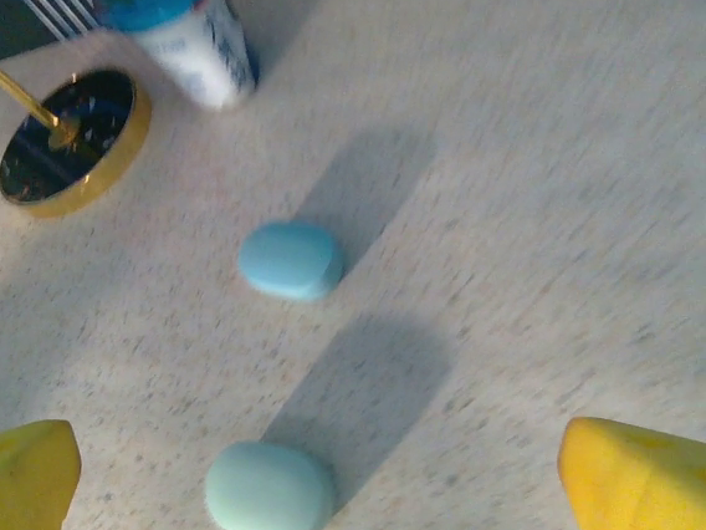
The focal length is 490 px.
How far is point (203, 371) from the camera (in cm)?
28.5
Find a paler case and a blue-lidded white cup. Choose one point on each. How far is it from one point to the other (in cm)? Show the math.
Paler case: pixel (270, 493), depth: about 21.2 cm
Blue-lidded white cup: pixel (177, 24), depth: about 30.3 cm
Offset across the image: about 26.0 cm
Depth offset = 30.3 - 21.2 = 9.1 cm
Total distance = sqrt(offset across the image^2 + depth offset^2) = sqrt(26.0^2 + 9.1^2) = 27.5 cm
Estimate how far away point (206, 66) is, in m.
0.342
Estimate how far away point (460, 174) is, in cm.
27.6
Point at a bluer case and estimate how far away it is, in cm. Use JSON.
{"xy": [290, 261], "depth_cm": 26.3}
